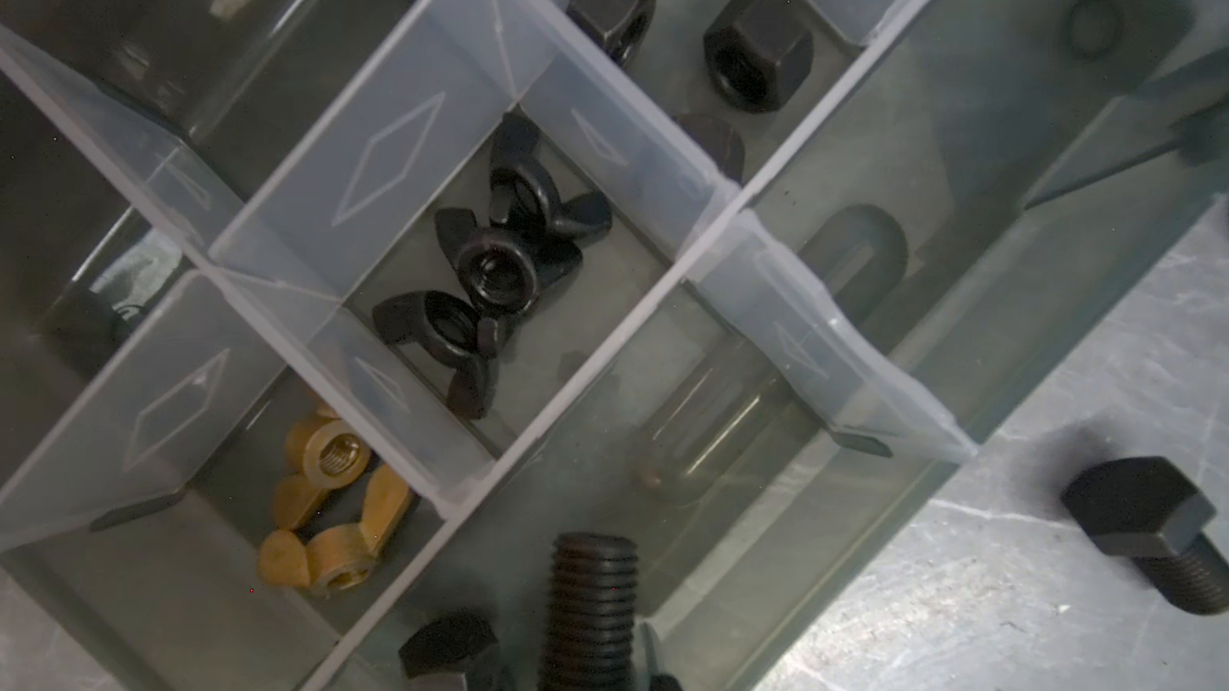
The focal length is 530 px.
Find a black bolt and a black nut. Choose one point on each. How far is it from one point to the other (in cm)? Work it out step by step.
Black bolt: at (1136, 505), depth ~ 13.4 cm
Black nut: at (759, 40), depth ~ 12.2 cm
Difference across the image ~ 14.3 cm
Depth difference = 13.4 - 12.2 = 1.2 cm
Total distance = sqrt(difference across the image**2 + depth difference**2) = sqrt(14.3**2 + 1.2**2) = 14.4 cm
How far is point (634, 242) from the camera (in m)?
0.147
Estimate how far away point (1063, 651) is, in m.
0.153
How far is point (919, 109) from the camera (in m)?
0.145
